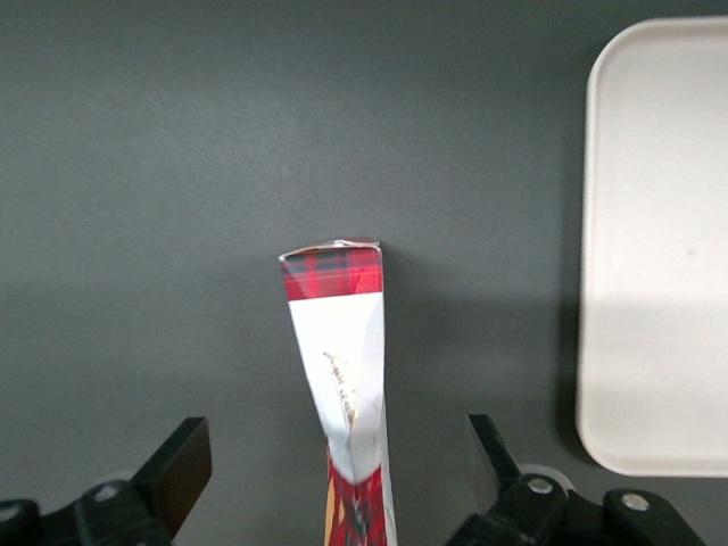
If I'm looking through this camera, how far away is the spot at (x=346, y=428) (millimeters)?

Estimated at 172mm.

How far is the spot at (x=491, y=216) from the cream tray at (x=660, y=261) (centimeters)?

It comes to 10.5cm.

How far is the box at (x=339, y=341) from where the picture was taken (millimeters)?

I'd say 169mm.

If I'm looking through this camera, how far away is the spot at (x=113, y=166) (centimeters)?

The depth is 27.6cm.

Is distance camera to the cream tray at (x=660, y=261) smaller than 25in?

yep

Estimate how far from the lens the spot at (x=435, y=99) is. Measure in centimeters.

The camera is 26.4cm from the spot at (x=435, y=99).

